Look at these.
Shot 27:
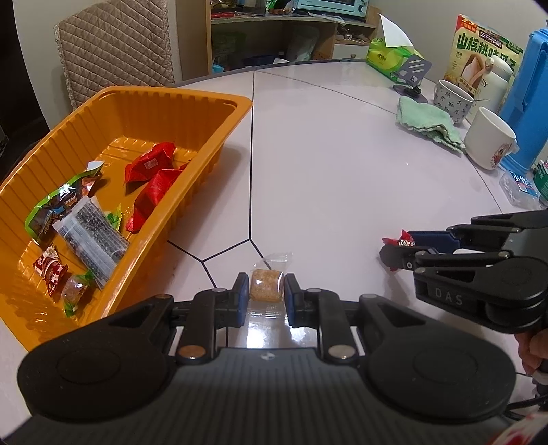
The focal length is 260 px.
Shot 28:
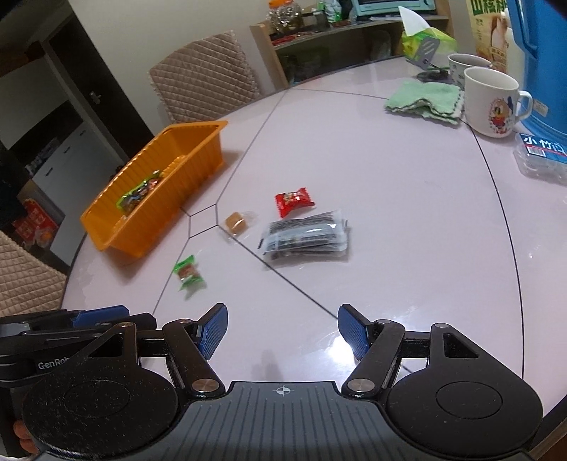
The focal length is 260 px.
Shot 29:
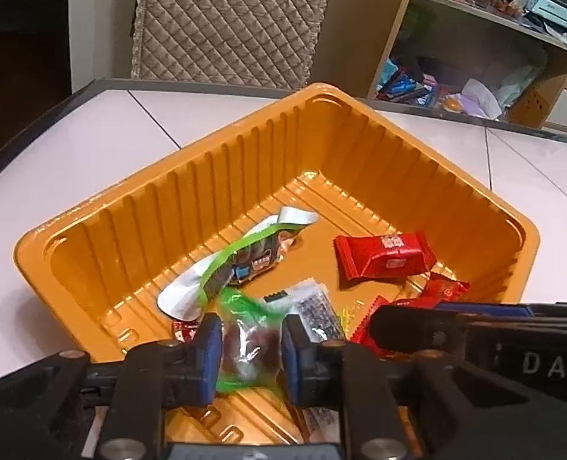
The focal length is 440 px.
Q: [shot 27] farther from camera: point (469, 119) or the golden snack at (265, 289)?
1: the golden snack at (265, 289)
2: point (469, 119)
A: 2
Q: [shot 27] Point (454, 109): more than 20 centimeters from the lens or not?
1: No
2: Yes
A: 2
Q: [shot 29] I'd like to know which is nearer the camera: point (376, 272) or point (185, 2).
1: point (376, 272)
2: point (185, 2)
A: 1
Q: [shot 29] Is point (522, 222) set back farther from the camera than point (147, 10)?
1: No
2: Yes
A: 1
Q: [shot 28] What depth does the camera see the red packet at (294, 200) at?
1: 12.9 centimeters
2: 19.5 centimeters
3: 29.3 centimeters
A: 3
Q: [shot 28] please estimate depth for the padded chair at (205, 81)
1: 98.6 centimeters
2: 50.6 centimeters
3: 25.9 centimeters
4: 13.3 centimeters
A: 1
